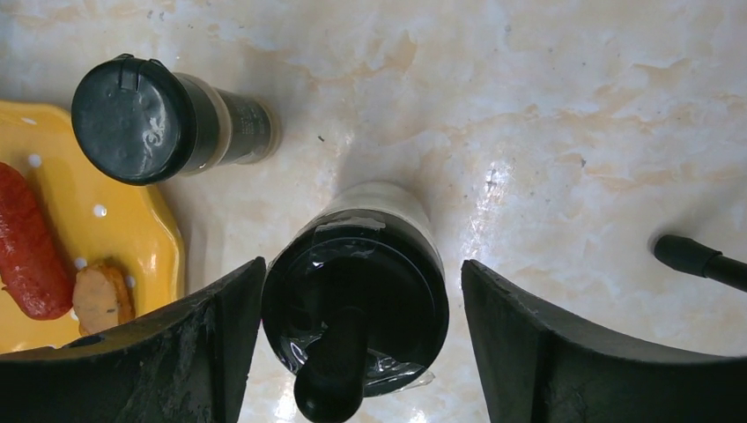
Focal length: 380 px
Query: Tell me the gap between the fingertips and the yellow plate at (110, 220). Answer in millimetres. Roughly is fine.
Result: 179
Query: How much approach distance remains between the fingertips and the red sausage? Answer in millimetres. Roughly is fine.
Result: 28
Query: left or right of the jaws: the red sausage
Result: left
